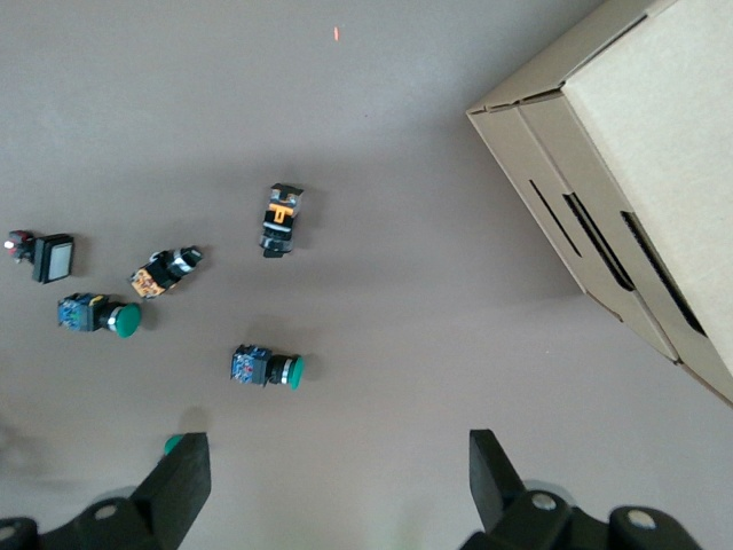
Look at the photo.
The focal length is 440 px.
**How far away does the cardboard box located at [640, 173] sit from the point where this was shot? Roughly is fine.**
~21 cm

**Find the depth of pixel [396, 368]. Roughly is fine.**
~53 cm

**depth of pixel [471, 273]
Roughly is fine.**
~49 cm

